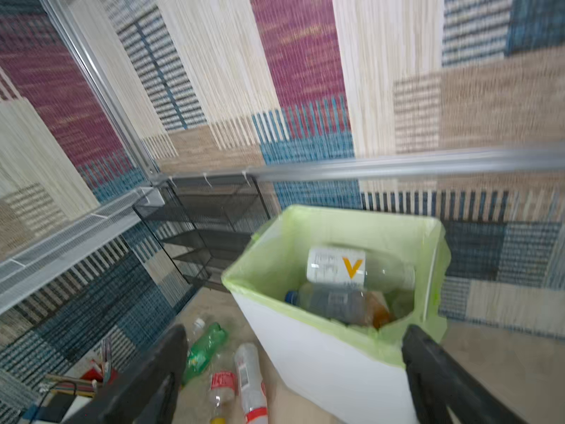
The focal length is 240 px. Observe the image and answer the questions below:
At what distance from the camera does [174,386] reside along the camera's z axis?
0.089 metres

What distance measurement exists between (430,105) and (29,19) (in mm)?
848

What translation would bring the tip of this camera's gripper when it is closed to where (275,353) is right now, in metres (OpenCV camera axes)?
(-0.017, 0.188, 0.340)

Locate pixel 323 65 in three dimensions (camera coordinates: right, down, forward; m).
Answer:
(0.069, -0.231, 0.397)

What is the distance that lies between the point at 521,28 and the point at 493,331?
52.2cm

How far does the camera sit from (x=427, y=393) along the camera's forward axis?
80mm

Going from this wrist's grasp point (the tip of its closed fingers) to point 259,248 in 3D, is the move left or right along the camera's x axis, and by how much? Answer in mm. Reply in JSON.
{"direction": "left", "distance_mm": 47}

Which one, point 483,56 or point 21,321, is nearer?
point 483,56

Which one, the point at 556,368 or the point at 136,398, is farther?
the point at 556,368

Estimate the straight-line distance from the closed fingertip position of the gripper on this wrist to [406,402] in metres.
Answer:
0.284

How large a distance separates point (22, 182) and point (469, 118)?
0.881 metres

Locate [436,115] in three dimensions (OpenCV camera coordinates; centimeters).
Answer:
(24.4, -14.3, 36.3)

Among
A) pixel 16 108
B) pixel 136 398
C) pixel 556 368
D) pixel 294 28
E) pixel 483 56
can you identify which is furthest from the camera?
pixel 16 108

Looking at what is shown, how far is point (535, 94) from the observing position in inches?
11.79

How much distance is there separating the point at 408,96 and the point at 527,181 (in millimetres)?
227

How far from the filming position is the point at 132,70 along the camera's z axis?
587 mm

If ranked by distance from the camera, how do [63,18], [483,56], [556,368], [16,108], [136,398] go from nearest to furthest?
[136,398] < [483,56] < [556,368] < [16,108] < [63,18]

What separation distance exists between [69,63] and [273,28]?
55.3 cm

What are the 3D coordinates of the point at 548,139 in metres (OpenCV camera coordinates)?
(0.379, -0.096, 0.317)

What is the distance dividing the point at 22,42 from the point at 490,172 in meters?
0.964

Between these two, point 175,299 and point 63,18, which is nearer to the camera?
point 63,18

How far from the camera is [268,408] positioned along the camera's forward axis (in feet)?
1.674

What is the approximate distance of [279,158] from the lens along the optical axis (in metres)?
0.542

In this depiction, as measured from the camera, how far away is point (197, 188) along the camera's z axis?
0.684m

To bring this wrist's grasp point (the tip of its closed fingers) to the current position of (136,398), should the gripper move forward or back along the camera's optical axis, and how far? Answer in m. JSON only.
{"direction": "back", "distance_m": 0.026}

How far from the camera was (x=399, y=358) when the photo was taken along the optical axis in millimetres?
229

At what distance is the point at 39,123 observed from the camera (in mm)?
570
